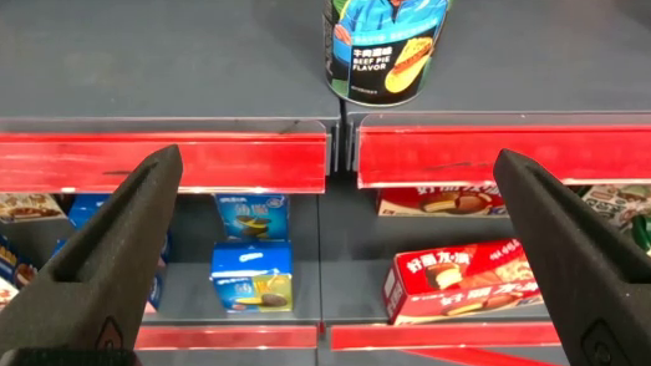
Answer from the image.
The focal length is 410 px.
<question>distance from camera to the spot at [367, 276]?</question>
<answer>Around 61.4 centimetres.</answer>
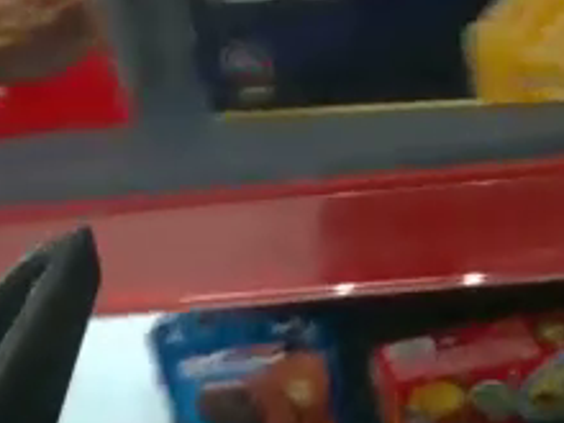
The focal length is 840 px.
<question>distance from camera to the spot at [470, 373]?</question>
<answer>Around 57.9 centimetres.</answer>
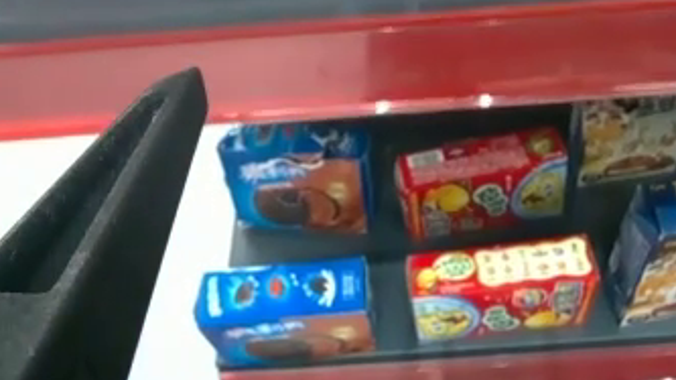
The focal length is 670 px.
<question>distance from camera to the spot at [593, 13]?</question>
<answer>Around 23.8 centimetres.</answer>
